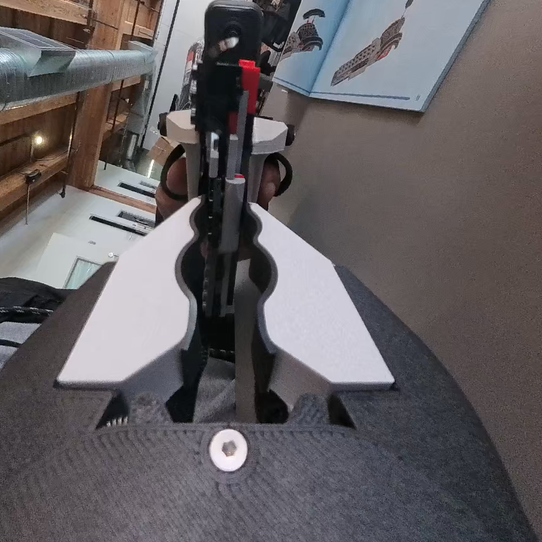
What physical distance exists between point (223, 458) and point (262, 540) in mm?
13

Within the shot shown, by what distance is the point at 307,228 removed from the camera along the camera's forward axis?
236 millimetres

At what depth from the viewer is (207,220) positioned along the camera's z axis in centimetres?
12.9

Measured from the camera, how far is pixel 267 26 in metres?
2.798

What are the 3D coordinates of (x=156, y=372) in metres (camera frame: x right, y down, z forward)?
(-0.025, 0.020, 0.068)

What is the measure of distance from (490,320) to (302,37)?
0.293 meters

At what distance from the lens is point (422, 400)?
7.0cm

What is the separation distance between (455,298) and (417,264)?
2.1 centimetres

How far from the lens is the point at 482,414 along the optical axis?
10.0 cm

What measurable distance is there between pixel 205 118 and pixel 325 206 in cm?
12.1

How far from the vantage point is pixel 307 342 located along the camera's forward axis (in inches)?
3.03

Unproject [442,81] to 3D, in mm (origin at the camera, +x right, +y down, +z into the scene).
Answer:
(75, -86, 144)

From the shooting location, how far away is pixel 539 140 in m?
0.101

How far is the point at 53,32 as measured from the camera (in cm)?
377.0

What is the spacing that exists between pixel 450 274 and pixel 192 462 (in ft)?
0.337

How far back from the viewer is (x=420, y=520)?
0.052 metres

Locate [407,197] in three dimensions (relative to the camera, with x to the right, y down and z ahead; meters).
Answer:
(0.059, -0.034, 0.147)
